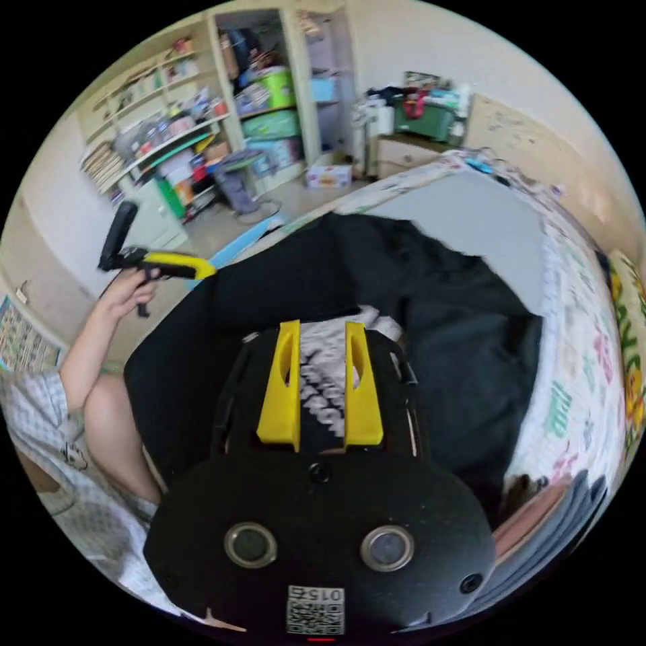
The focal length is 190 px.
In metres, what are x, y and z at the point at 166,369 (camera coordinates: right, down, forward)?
(-0.313, 0.075, 0.296)

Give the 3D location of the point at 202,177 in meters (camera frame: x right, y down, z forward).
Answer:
(-1.476, -1.863, 1.570)

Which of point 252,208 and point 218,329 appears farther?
point 252,208

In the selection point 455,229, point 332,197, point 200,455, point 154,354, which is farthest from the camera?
point 332,197

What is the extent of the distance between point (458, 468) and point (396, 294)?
294 mm

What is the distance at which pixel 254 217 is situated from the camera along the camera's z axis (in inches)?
65.42

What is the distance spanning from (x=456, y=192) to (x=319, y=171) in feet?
5.551

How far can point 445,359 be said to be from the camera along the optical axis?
25.4 cm

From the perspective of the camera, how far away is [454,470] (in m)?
0.187

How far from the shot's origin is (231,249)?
2.858ft

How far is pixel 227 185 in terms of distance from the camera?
1.344m

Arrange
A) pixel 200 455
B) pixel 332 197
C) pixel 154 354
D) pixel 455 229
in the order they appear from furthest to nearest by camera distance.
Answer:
1. pixel 332 197
2. pixel 455 229
3. pixel 154 354
4. pixel 200 455

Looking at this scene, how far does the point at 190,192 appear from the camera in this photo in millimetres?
1529

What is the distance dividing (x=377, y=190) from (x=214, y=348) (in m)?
0.781

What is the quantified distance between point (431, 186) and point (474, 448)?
915 millimetres

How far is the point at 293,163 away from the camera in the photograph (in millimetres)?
1899

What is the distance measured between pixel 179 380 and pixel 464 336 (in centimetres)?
50.0

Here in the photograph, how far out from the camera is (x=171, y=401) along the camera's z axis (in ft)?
0.870

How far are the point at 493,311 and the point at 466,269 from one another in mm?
110

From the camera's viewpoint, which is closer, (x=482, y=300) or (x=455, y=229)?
(x=482, y=300)

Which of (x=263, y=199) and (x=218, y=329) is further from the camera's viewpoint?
(x=263, y=199)

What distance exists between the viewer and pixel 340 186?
1755 millimetres

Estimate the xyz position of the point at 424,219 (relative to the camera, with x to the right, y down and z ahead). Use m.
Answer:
(0.299, -0.335, 0.471)
